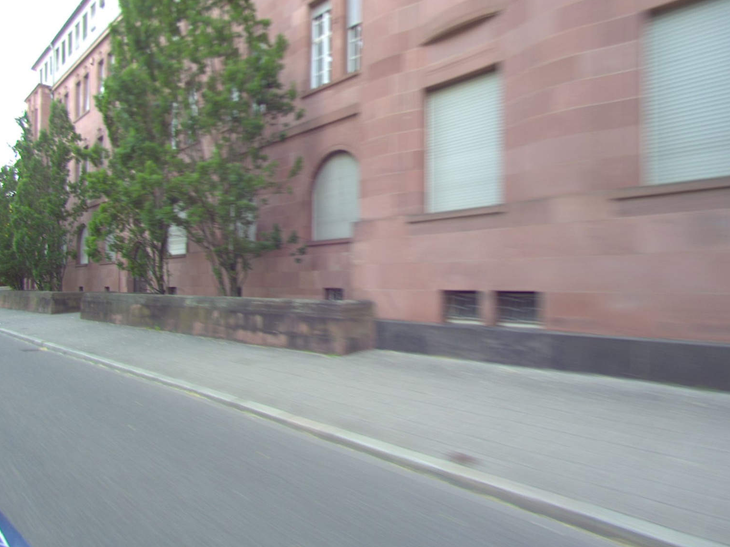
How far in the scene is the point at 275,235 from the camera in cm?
1276

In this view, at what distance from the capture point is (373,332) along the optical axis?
29.8 ft

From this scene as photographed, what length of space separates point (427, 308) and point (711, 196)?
4.32 meters

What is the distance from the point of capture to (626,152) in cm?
638

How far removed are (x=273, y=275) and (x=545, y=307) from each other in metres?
9.55

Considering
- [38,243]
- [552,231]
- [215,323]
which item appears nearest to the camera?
[552,231]

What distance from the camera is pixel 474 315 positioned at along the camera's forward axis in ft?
26.8

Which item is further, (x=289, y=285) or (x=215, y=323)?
(x=289, y=285)

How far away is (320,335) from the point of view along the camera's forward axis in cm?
897

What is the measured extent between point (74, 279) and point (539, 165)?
30675 millimetres

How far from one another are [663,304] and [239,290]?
10.8 metres

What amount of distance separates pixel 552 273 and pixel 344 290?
703 cm

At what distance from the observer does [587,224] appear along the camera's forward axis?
6522 millimetres

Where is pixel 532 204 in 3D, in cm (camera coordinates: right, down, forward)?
(248, -99, 707)

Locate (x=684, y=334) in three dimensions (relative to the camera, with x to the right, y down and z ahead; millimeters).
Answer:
(3843, 715, 5742)

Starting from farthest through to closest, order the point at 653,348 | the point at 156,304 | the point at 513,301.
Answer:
the point at 156,304, the point at 513,301, the point at 653,348

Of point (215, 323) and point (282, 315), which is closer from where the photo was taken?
point (282, 315)

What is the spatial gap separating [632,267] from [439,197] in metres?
3.56

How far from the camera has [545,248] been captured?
6.94 meters

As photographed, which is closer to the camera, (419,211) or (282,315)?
(419,211)

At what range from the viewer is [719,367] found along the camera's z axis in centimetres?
542

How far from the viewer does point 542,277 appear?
6984 mm

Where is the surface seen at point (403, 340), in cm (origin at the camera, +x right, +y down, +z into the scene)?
(70, 118, 862)
